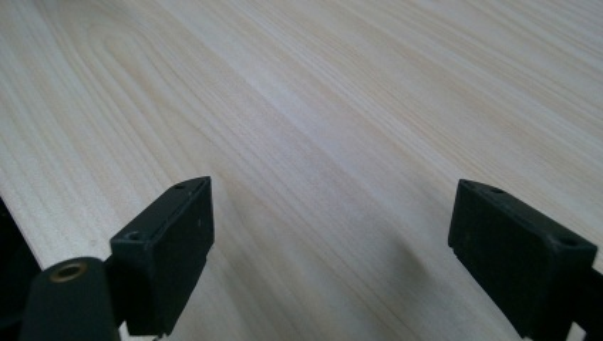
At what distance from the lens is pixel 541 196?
0.131 metres

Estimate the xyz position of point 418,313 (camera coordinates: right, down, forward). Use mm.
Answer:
(41, 50, 108)

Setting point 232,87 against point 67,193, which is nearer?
point 67,193

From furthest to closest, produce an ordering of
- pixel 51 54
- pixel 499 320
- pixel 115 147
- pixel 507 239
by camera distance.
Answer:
pixel 51 54 → pixel 115 147 → pixel 499 320 → pixel 507 239

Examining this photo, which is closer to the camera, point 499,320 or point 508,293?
point 508,293

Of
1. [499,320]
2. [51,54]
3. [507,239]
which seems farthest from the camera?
[51,54]

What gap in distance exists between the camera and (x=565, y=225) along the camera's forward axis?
0.125 m

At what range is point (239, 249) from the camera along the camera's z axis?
0.115 m

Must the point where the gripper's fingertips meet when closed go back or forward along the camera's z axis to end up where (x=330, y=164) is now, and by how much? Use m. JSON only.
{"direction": "forward", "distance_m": 0.021}

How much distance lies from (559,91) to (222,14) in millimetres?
186

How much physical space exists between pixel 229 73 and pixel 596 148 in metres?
0.179

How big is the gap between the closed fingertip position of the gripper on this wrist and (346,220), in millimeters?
19

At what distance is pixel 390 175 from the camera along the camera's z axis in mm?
132

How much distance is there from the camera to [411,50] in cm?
16.9

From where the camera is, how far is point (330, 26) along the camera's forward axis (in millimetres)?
174

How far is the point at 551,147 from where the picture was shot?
5.65 inches

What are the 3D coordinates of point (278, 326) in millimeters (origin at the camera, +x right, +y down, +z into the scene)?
(-8, 53, 104)

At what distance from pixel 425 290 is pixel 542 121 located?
4.22 inches

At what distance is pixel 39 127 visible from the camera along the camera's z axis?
136mm

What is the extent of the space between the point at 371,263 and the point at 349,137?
5.6 centimetres

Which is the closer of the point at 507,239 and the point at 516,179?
the point at 507,239

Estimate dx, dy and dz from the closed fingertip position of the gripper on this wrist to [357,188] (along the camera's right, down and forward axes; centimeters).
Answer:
(1.5, 0.1, 1.6)

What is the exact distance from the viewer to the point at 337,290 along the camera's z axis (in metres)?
0.110

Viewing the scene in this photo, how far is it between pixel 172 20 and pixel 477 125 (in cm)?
16.8

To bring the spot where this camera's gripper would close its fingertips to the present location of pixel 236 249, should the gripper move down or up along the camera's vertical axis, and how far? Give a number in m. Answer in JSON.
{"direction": "down", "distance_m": 0.023}

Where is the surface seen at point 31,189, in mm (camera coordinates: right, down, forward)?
(-108, 8, 123)

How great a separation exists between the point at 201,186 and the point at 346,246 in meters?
0.062
